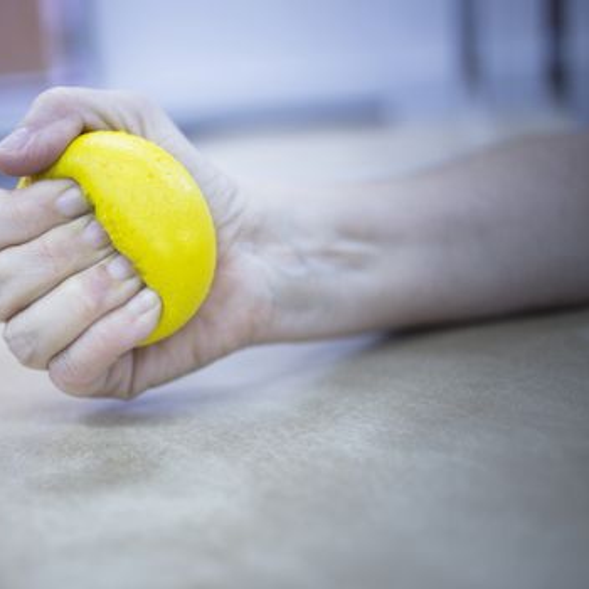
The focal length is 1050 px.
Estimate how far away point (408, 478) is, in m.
0.280
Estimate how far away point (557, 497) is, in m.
0.267
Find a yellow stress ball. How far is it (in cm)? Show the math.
Pixel: (147, 217)
Opposite edges: (91, 133), (202, 302)
Span in the image = √((202 − 91)² + (302 − 133)²) = 202 px
Real span ≈ 6.2 cm
Depth = focal length × real span / span in the image = 1050 × 6.2 / 202 = 32.2 cm
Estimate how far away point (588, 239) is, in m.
0.385
